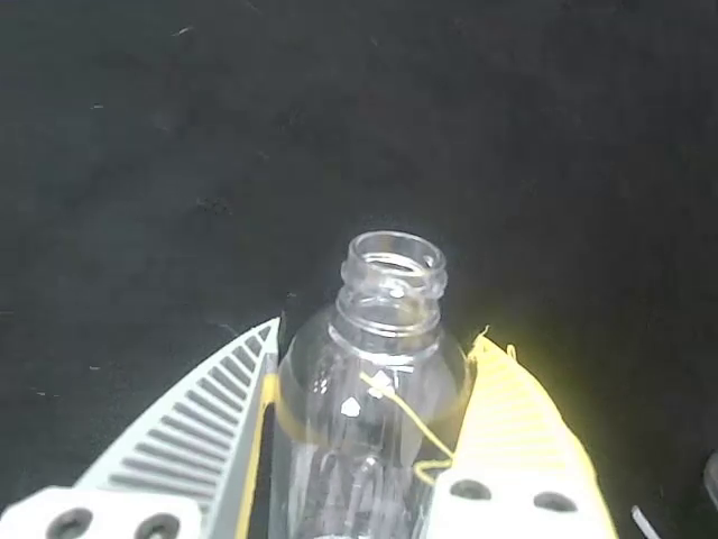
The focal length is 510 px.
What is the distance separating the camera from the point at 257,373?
0.371 ft

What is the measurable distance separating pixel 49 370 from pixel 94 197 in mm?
63

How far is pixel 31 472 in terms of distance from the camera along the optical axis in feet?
0.604

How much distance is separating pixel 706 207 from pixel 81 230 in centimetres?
21.6

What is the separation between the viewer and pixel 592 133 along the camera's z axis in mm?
175

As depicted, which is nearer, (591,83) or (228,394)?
(228,394)

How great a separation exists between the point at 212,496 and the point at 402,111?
0.134 m

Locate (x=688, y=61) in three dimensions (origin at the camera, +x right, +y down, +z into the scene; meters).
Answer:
(0.116, -0.068, 0.173)

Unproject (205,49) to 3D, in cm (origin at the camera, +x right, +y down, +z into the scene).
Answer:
(-4.7, -7.0, 17.0)

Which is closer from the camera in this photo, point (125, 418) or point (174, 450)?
point (174, 450)

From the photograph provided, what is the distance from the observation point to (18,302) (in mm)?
178

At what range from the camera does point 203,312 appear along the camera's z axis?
0.179m

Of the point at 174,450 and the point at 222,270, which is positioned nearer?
the point at 174,450

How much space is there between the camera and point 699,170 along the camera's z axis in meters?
0.177

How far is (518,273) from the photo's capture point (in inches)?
7.07

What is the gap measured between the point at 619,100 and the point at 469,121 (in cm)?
5.2

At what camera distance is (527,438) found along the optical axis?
3.63 inches
